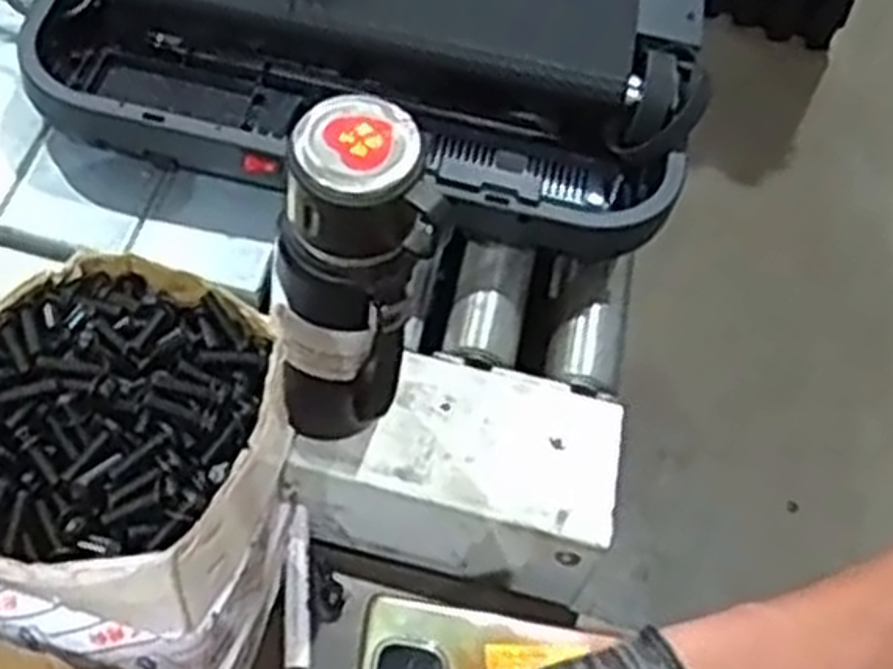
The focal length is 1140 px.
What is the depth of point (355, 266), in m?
0.593
